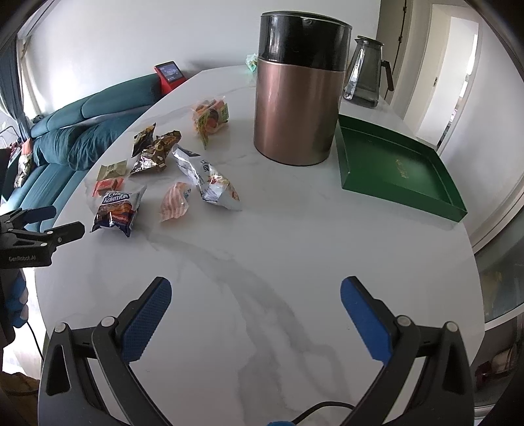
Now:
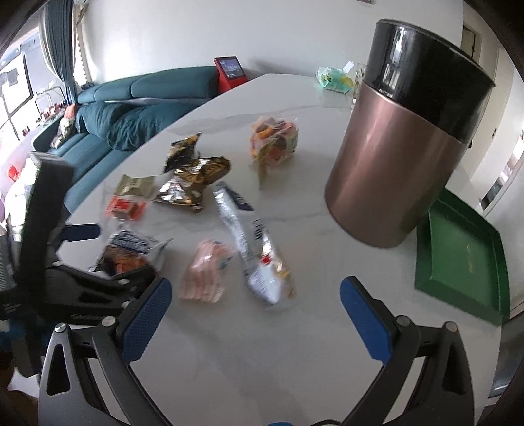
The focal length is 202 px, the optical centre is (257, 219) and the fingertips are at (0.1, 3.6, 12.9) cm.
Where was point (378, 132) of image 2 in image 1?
[275, 86]
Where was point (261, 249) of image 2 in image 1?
[209, 176]
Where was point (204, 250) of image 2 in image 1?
[171, 187]
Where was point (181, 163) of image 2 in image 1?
[145, 145]
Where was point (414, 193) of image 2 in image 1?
[313, 118]
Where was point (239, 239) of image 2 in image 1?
[194, 176]
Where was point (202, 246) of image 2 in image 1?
[169, 188]
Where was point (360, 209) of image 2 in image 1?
[278, 141]
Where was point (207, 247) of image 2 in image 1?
[173, 185]
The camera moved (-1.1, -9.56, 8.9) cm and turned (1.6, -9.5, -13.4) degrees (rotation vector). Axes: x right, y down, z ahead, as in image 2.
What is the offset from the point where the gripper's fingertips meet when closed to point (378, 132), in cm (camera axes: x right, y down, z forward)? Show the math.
Match in image 1: (275, 86)
Lens distortion: too large to triangulate
Estimated depth ≈ 16.1 cm
Right of the camera ≈ 12.2 cm
Down from the camera ≈ -8.7 cm
Offset = (right, down, depth) - fingertips = (12.2, -8.7, 16.1) - (0.1, 3.6, 12.9) = (12.1, -12.3, 3.2) cm
Would closing now pinch that exact spot? no
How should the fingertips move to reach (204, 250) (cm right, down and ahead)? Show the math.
Match in image 1: (171, 187)
Lens distortion: too large to triangulate
Estimated depth ≈ 20.8 cm
Right of the camera ≈ -5.6 cm
Down from the camera ≈ 3.3 cm
Offset = (right, down, depth) - fingertips = (-5.6, 3.3, 20.8) - (0.1, 3.6, 12.9) = (-5.7, -0.3, 7.9) cm
Would closing now pinch that exact spot? no
